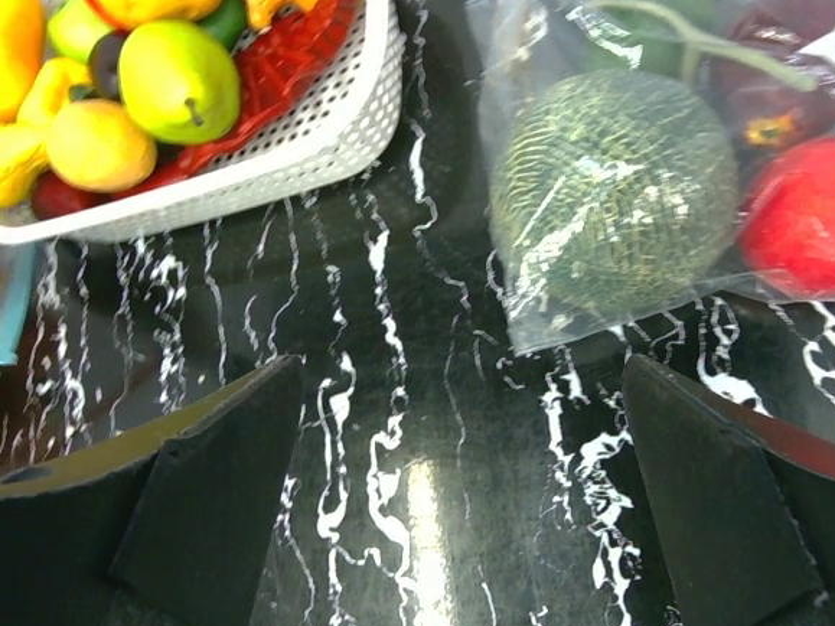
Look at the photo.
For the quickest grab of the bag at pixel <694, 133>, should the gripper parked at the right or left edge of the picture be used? right
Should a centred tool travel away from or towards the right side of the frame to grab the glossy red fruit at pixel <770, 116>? towards
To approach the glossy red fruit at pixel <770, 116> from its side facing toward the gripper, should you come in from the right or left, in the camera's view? left
